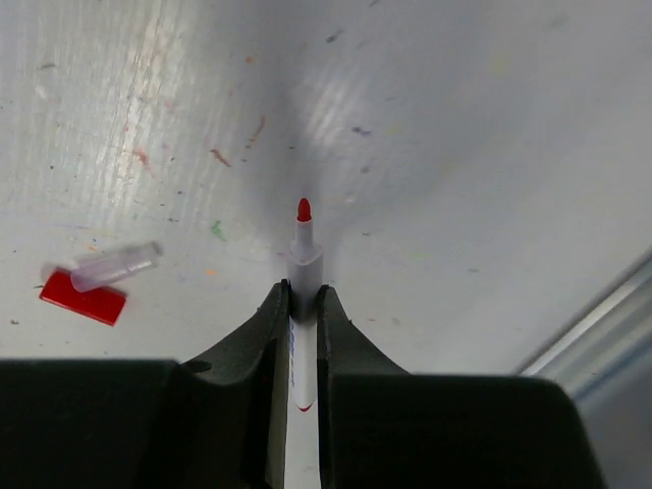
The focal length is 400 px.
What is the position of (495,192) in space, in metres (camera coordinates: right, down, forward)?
(0.074, -0.024, 0.173)

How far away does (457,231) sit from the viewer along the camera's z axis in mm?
182

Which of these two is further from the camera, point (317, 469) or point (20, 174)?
point (317, 469)

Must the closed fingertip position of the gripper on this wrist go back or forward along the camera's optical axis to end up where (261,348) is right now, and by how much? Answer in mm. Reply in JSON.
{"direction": "back", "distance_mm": 63}

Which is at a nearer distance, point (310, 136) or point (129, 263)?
point (310, 136)

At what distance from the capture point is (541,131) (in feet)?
0.518

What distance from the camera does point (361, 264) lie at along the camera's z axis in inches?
7.30

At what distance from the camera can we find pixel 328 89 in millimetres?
136

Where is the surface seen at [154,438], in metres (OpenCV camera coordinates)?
(-0.016, 0.018, 0.038)

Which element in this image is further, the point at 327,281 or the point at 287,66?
the point at 327,281

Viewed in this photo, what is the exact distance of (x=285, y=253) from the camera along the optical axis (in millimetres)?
175

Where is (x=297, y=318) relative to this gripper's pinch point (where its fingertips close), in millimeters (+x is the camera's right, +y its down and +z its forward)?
(-4, 10, 5)

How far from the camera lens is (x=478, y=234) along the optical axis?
0.186 m

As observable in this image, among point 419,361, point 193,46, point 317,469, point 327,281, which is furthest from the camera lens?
point 317,469

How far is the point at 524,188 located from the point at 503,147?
0.026 metres

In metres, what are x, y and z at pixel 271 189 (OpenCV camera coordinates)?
(-0.021, -0.022, 0.155)

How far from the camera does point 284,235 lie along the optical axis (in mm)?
169

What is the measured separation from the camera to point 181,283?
0.176 meters

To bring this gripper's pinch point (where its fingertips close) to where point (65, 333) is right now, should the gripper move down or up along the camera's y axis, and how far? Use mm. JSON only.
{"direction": "down", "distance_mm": 22}

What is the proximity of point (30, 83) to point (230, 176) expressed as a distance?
6.6 cm

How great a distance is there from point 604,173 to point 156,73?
0.611 ft

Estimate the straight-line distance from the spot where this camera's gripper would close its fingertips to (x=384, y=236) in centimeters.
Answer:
4.9

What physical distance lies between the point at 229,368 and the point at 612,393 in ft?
1.117

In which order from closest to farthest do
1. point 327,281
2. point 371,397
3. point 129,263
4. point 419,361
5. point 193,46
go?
point 371,397
point 193,46
point 129,263
point 327,281
point 419,361

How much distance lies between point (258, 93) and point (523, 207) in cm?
12.6

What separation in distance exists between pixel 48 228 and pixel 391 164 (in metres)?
0.134

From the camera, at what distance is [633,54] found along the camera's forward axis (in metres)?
0.145
